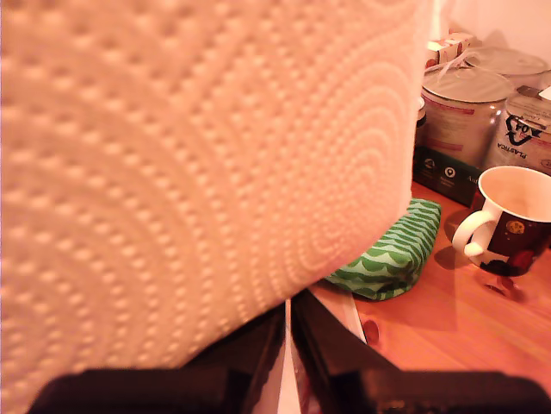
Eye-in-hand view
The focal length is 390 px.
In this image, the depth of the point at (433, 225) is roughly 15.7 inches.
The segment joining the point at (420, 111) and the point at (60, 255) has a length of 16.5 inches.
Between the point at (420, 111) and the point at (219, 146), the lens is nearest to the point at (219, 146).
